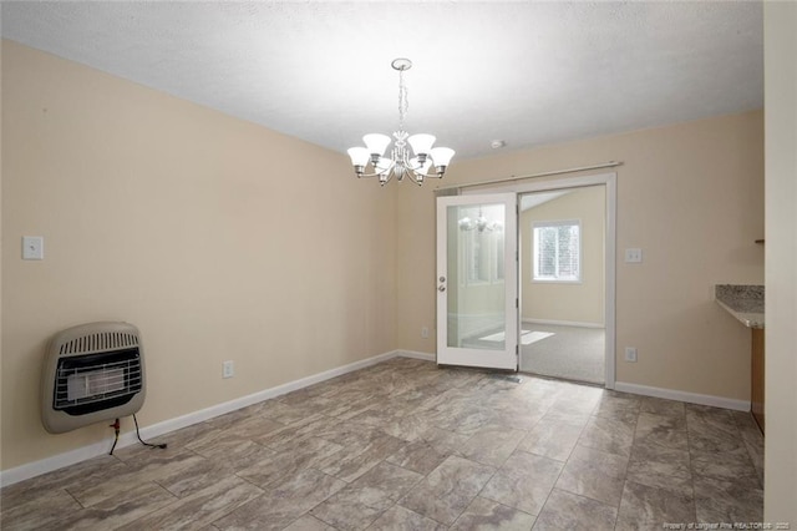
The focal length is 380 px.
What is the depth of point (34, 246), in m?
2.127
